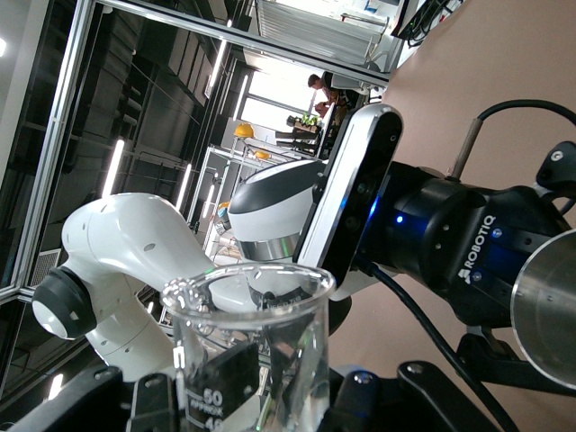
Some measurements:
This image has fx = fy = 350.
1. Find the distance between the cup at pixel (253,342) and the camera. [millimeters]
89 millimeters, roughly.
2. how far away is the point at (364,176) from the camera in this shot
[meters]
It's roughly 0.212 meters from the lens.
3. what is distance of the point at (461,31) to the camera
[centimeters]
Around 73.6 centimeters.
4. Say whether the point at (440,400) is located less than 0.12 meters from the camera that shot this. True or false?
true
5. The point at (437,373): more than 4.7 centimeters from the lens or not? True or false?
true
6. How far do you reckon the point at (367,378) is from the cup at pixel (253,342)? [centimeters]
Around 4.4 centimeters.
